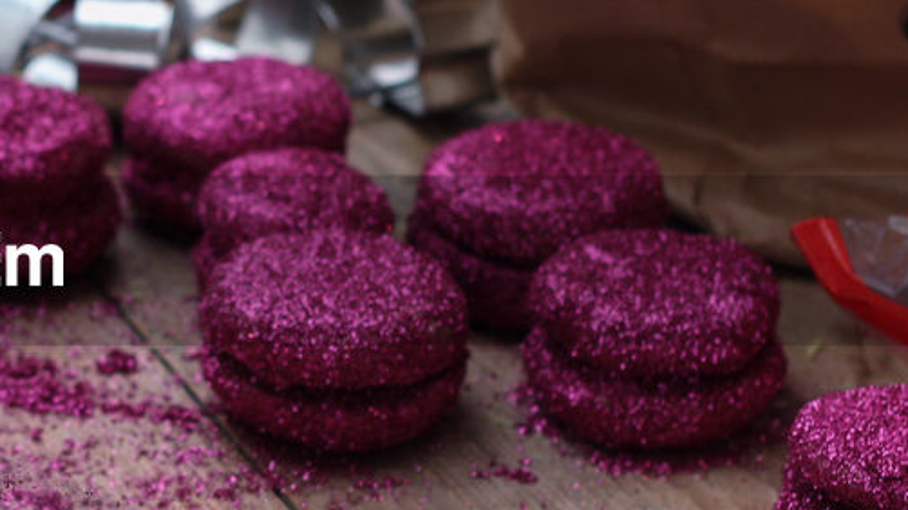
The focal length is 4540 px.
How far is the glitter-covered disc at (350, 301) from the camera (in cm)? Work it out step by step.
Opposite edges: (200, 309), (466, 309)
Real size ~ 4.7 cm
Apparent size = 466 - 200 = 266 px
Distance from the camera = focal length * real size / apparent size = 4540 * 4.7 / 266 = 80.2 cm
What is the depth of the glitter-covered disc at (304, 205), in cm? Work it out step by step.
Opposite edges: (193, 256), (389, 199)
Real size ~ 3.8 cm
Apparent size = sqrt((389 - 193)**2 + (256 - 199)**2) = 204 px
Distance from the camera = focal length * real size / apparent size = 4540 * 3.8 / 204 = 84.6 cm
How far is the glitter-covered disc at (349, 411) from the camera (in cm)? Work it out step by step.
Opposite edges: (205, 377), (461, 389)
Real size ~ 4.5 cm
Apparent size = sqrt((461 - 205)**2 + (389 - 377)**2) = 256 px
Distance from the camera = focal length * real size / apparent size = 4540 * 4.5 / 256 = 79.8 cm
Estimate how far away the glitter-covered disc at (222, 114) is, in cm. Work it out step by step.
Opposite edges: (122, 123), (350, 105)
Real size ~ 4.4 cm
Apparent size = sqrt((350 - 122)**2 + (123 - 105)**2) = 229 px
Distance from the camera = focal length * real size / apparent size = 4540 * 4.4 / 229 = 87.2 cm
